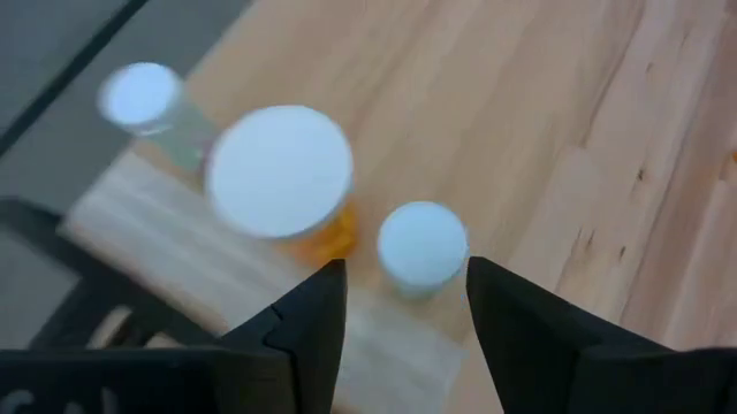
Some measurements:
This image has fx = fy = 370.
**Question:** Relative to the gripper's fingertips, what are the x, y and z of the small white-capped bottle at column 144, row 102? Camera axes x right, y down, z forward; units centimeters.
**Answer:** (-9.1, -5.8, 2.2)

